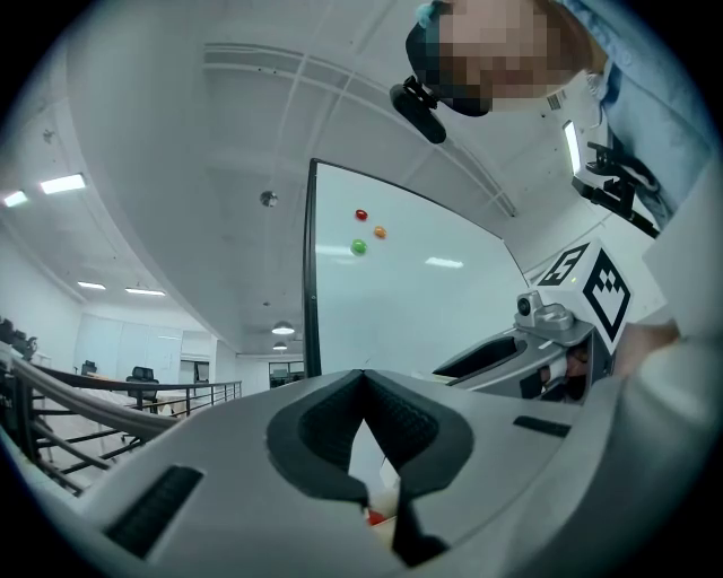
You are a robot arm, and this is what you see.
Between the spot at pixel <346, 242> and the spot at pixel <293, 280>, the object deeper in the scene is the spot at pixel <293, 280>.
The spot at pixel <332, 199> sits 1.2 ft from the camera.
In the depth comparison of the spot at pixel <391, 405> and the spot at pixel <249, 150>, the closer one is the spot at pixel <391, 405>.
The actual distance between the spot at pixel <249, 150> and the spot at pixel <384, 172> is close to 5.9 ft.
